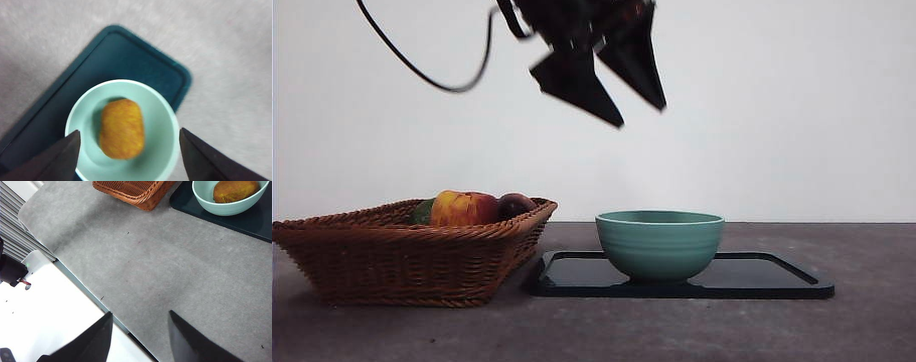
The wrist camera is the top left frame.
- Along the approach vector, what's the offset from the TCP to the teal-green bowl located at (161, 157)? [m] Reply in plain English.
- Approx. 0.083m.
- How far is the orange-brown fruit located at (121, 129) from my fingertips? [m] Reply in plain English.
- About 0.111m.
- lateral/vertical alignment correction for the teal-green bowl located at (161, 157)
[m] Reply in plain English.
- That's 0.034m right and 0.085m down.
